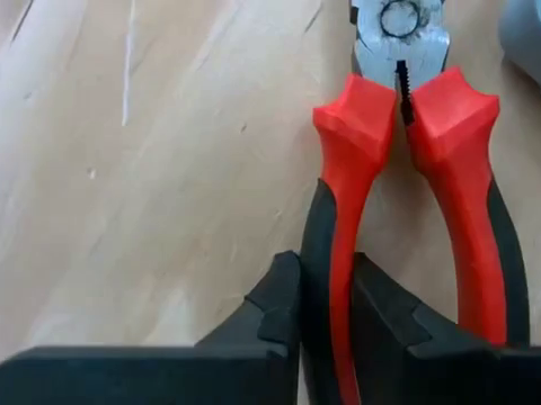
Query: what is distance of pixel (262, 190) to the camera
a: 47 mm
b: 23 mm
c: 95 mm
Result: c: 95 mm
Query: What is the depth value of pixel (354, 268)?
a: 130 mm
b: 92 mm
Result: b: 92 mm
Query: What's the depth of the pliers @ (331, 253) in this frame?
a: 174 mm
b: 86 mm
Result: b: 86 mm
